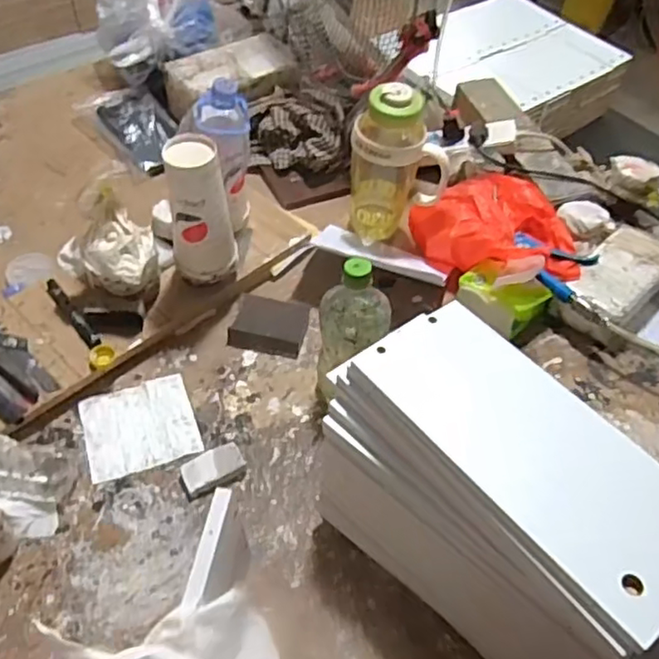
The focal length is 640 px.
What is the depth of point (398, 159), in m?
0.90
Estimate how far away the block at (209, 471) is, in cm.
71.5
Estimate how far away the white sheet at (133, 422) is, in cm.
75.9
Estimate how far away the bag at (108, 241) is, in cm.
78.6
